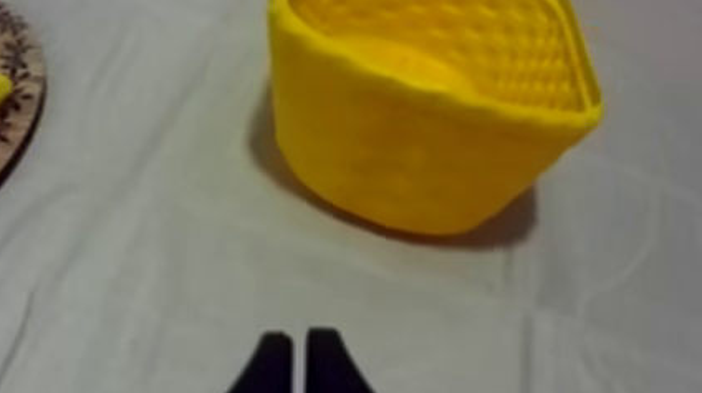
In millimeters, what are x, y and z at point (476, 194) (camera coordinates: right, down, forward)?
(65, -1, 330)

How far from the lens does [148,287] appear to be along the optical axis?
291 mm

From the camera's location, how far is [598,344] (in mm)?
344

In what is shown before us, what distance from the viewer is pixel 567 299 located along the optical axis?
36.2 centimetres

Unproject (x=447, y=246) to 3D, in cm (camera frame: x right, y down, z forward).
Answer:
(5.5, 2.8, 36.3)

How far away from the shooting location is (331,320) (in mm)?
308

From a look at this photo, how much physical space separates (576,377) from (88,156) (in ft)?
0.96

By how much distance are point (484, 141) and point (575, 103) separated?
0.280ft

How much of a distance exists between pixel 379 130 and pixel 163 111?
150 mm

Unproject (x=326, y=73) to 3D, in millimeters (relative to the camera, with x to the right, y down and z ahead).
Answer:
(-11, -55, 285)

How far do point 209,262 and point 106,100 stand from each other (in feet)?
0.44

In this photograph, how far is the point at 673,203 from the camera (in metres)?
0.46

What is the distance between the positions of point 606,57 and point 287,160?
15.87 inches

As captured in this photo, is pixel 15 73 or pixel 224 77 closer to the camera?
pixel 15 73

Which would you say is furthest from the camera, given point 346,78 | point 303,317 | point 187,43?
point 187,43

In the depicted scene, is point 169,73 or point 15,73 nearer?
point 15,73

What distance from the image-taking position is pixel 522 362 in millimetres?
322

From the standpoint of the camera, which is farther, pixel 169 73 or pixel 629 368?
pixel 169 73

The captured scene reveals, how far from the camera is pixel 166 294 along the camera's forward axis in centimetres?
29.1

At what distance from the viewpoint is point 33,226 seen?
0.29 meters

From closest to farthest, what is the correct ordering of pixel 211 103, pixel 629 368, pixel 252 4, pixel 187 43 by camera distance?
pixel 629 368
pixel 211 103
pixel 187 43
pixel 252 4

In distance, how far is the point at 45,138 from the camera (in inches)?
13.21

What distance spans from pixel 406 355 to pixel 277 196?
113 millimetres
